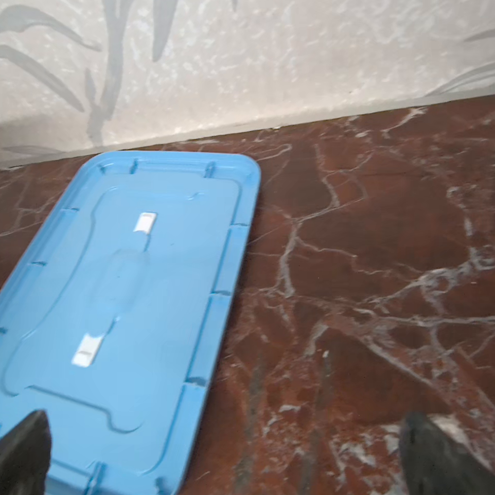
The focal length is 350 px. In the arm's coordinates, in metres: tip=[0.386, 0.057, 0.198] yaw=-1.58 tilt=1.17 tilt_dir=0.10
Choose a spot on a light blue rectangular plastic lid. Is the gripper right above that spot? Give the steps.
Light blue rectangular plastic lid: pixel (118, 282)
Going straight down, the gripper lands at: (284, 488)
Gap right in the picture ≈ -0.149 m
Gap up in the picture ≈ 0.166 m
Picture right, in the arm's axes = (cos(yaw), sin(yaw)) = (cos(-1.58), sin(-1.58)) = (-0.009, -1.000)
Picture up, in the arm's axes = (-sin(yaw), cos(yaw)) = (1.000, -0.009)
Move = gap right * picture right + gap up * picture up = -0.149 * (-0.009, -1.000) + 0.166 * (1.000, -0.009) = (0.167, 0.148) m
New position = tip + move = (0.386, 0.057) + (0.167, 0.148) = (0.553, 0.205) m
Distance to move = sqrt(0.167^2 + 0.148^2) = 0.223 m
Lined up (within 0.02 m)? 0.223 >= 0.02, so no
